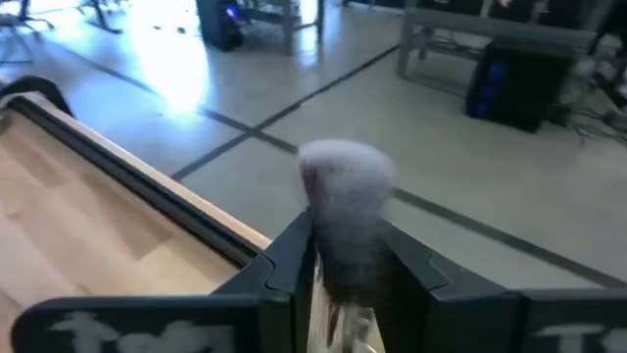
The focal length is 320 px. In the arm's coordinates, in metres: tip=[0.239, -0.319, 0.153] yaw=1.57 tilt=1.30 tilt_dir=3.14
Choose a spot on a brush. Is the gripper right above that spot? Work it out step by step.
Brush: at (347, 170)
Spot straight below the gripper: (342, 227)
Offset right in the picture ≈ 0.000 m
Offset up in the picture ≈ 0.000 m
Picture right, in the arm's axes = (cos(yaw), sin(yaw)) = (cos(1.57), sin(1.57)) = (0.001, 1.000)
Picture up, in the arm's axes = (-sin(yaw), cos(yaw)) = (-1.000, 0.001)
Move = offset right × picture right + offset up × picture up = 0.000 × (0.001, 1.000) + 0.000 × (-1.000, 0.001) = (0.000, 0.000) m
Target = tip + move = (0.239, -0.319) + (0.000, 0.000) = (0.239, -0.319) m
Distance to move = √(0.000² + 0.000²) = 0.000 m
Lined up (within 0.02 m)? 0.000 < 0.02, so yes
